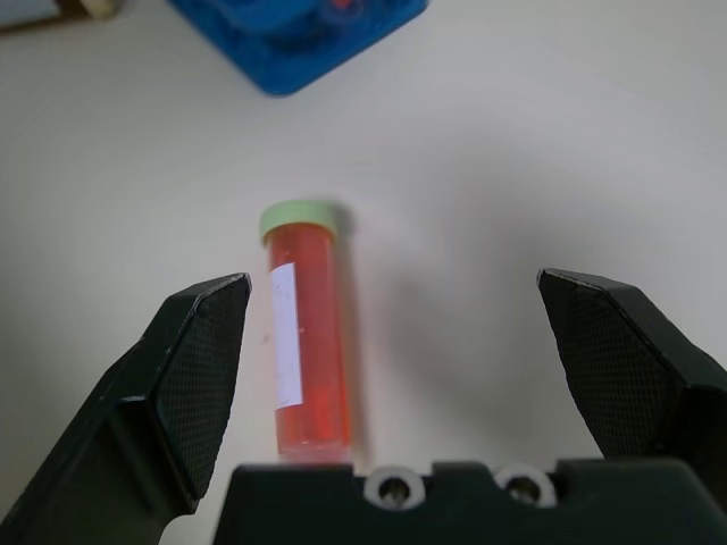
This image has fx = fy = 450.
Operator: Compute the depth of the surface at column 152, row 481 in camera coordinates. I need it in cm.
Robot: 6.4 cm
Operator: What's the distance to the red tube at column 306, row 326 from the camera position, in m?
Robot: 0.174 m
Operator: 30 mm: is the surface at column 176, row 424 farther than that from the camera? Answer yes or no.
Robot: yes
